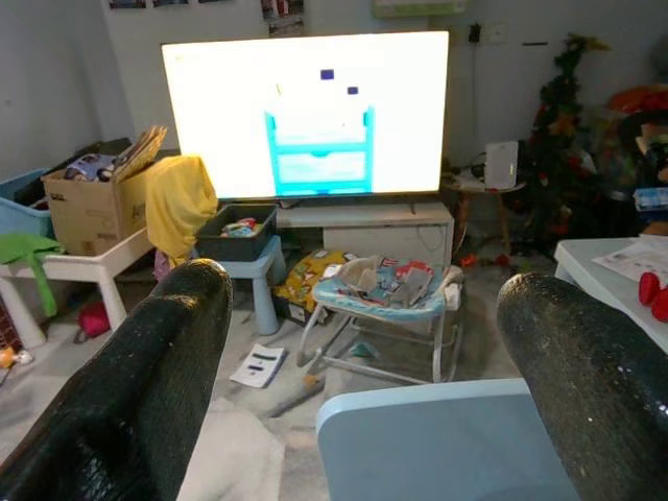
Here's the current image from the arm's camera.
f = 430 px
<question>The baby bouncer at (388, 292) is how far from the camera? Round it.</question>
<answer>roughly 58 in</answer>
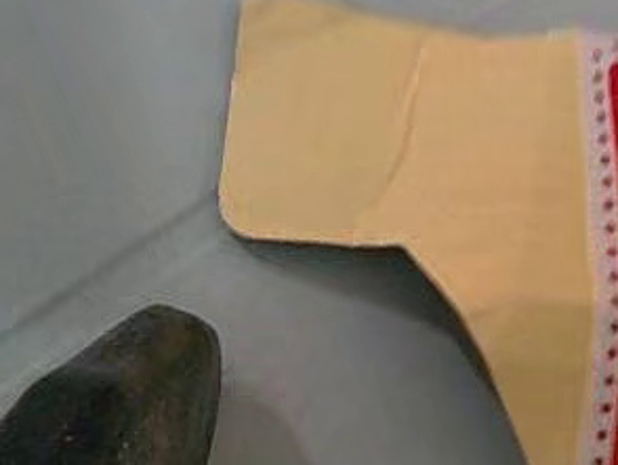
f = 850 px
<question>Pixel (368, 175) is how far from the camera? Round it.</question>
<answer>roughly 5 in</answer>
